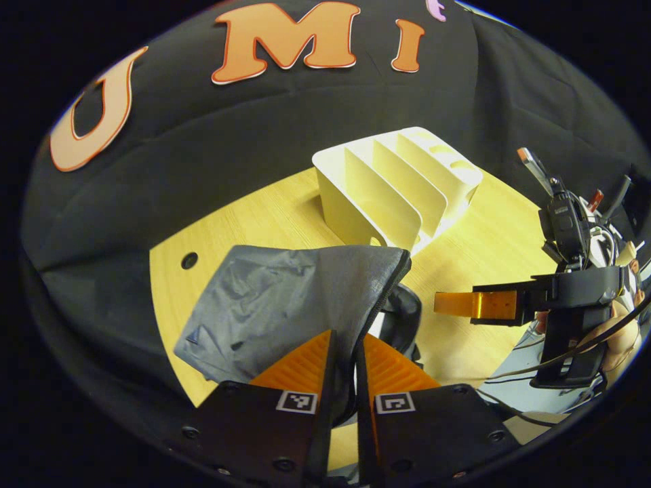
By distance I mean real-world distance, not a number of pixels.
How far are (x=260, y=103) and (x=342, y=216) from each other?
36.2cm

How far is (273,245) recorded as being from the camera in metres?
0.495

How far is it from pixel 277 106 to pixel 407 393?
1.919 feet

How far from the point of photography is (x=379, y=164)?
0.475 metres

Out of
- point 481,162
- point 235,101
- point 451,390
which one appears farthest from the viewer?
point 481,162

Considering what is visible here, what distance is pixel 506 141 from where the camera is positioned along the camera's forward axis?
0.735 metres

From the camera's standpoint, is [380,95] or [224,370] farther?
[380,95]

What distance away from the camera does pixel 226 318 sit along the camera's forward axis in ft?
1.157

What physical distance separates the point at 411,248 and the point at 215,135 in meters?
0.520

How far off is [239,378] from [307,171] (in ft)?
2.171

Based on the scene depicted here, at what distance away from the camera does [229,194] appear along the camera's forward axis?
56.9 cm

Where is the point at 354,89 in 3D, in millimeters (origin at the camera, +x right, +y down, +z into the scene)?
(70, -502, 463)

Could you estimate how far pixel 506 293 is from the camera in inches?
6.89

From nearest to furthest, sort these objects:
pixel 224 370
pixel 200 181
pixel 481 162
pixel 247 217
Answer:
pixel 224 370 < pixel 200 181 < pixel 247 217 < pixel 481 162

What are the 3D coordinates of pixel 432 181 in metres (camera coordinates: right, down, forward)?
(0.251, -0.172, 0.451)

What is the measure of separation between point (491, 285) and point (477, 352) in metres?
0.216

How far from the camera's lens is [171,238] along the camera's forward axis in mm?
539

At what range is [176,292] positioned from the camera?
42.7 centimetres

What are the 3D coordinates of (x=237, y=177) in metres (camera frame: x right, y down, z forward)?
(-0.245, -0.208, 0.539)

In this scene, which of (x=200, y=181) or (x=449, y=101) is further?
(x=449, y=101)

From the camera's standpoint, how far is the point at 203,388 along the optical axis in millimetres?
278

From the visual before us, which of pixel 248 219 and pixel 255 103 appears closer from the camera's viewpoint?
pixel 255 103

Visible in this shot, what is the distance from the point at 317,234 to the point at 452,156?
1.354ft
